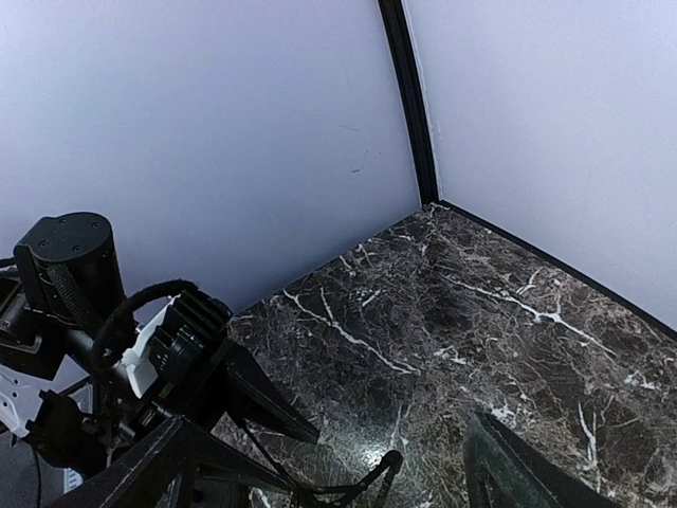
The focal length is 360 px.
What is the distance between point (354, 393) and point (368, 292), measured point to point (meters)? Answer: 0.178 meters
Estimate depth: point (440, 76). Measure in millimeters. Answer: 554 millimeters
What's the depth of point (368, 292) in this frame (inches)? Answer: 22.1 inches
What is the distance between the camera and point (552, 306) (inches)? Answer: 17.0 inches
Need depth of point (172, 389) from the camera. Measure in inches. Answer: 7.5 inches
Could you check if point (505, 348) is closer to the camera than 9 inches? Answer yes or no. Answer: no
